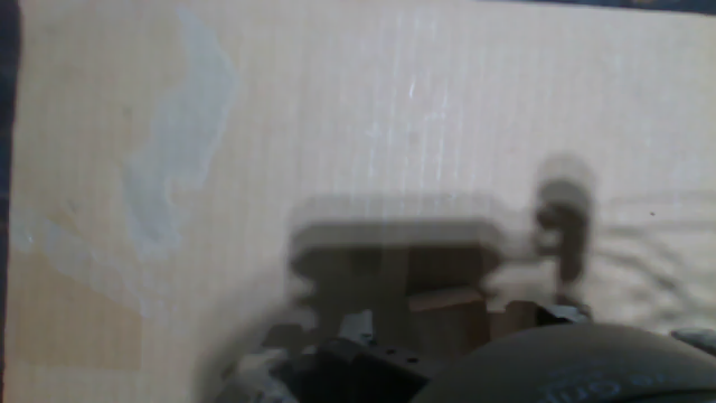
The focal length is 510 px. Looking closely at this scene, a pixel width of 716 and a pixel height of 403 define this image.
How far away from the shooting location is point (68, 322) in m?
0.229

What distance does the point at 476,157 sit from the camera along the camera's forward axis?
0.222 metres

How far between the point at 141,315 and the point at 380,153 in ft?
0.423

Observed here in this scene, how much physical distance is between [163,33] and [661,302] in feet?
0.814

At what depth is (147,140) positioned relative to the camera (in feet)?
0.734

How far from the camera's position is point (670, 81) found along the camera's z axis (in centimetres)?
22.0

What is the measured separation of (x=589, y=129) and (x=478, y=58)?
0.057 metres

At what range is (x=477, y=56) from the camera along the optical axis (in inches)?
8.69

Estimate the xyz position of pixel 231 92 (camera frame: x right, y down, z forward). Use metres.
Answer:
(-0.059, -0.049, 0.222)

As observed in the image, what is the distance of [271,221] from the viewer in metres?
0.225

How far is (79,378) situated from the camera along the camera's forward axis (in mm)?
230

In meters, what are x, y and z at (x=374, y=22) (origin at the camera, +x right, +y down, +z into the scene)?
(0.004, -0.079, 0.221)

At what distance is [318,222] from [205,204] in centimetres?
5.1

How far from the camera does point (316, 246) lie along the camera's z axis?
0.738 feet

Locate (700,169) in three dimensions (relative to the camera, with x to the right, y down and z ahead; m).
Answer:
(0.146, -0.015, 0.222)

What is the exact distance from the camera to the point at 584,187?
222 mm

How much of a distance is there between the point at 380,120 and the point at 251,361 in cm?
12.2

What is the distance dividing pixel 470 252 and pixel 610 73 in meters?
0.098
